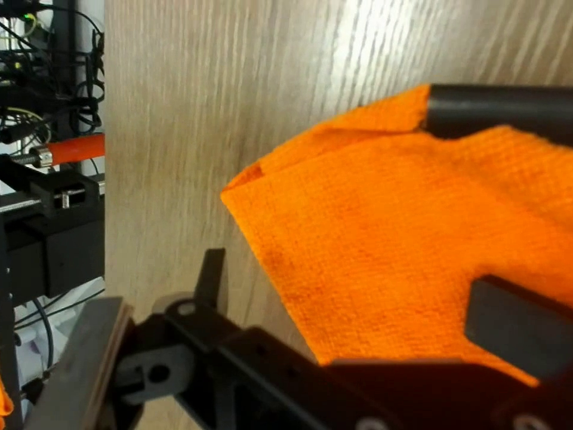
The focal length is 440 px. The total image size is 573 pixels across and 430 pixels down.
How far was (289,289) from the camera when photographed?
0.583 feet

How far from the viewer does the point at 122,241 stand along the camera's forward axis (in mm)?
244

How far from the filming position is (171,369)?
0.112 meters

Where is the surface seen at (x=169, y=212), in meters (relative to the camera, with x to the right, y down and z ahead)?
(-0.059, -0.001, 0.219)

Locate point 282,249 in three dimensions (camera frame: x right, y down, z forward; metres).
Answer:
(-0.002, 0.014, 0.175)

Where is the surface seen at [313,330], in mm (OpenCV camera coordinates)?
(11, 47, 177)

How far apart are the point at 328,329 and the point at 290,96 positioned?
9.2 cm

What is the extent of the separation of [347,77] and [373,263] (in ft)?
0.219

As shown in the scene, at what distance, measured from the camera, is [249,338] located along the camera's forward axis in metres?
0.096

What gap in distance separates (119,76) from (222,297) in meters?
0.137

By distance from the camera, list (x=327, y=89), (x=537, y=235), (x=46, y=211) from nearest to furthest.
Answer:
(x=537, y=235) → (x=327, y=89) → (x=46, y=211)

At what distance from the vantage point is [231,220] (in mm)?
199

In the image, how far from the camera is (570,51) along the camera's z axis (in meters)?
0.122

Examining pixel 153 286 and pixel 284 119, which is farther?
pixel 153 286

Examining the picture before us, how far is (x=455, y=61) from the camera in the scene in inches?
5.37

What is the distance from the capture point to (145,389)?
0.361 feet

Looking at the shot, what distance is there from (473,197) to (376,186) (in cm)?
3.0

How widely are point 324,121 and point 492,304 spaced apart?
84 mm

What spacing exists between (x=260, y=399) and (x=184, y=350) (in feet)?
0.098

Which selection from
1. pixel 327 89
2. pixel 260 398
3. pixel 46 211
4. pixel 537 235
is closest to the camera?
pixel 260 398

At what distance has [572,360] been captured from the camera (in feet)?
0.298

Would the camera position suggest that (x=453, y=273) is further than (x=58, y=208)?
No

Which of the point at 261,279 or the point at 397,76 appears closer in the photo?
the point at 397,76
